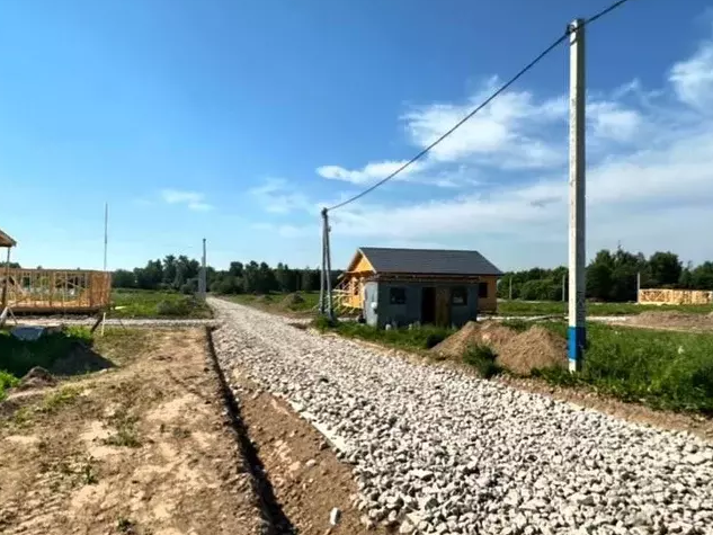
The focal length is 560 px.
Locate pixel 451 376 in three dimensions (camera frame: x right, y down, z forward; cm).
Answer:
(194, 232, 1190)

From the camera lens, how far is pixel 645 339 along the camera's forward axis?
11.0 m

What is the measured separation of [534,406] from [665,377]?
1.83 metres

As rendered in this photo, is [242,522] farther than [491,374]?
No

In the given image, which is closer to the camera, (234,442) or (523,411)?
(234,442)

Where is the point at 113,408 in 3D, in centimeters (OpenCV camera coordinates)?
(-372, 216, 823)

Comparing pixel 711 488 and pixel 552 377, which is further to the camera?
pixel 552 377

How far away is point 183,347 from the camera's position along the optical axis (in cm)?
1644

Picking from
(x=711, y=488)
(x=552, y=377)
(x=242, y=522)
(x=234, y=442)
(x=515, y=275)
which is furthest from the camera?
(x=515, y=275)

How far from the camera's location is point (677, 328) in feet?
84.8

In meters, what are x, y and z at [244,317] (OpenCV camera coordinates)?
(-6.75, 3.04, 33.25)

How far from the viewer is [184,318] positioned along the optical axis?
3103cm

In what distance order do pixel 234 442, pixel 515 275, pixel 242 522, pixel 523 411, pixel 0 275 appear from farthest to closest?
pixel 515 275 > pixel 0 275 > pixel 523 411 > pixel 234 442 > pixel 242 522

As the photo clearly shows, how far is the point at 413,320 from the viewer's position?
24.6 metres

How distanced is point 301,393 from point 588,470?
16.7ft

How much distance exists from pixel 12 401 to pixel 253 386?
4.17 meters

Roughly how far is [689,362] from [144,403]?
8203 mm

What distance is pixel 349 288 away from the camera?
33.3 m

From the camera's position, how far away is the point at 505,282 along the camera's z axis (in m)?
75.5

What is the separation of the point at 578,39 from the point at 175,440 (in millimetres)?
9546

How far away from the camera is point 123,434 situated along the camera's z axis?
677cm

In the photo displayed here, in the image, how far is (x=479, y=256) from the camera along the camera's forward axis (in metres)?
28.4

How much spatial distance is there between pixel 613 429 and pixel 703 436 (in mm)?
1001
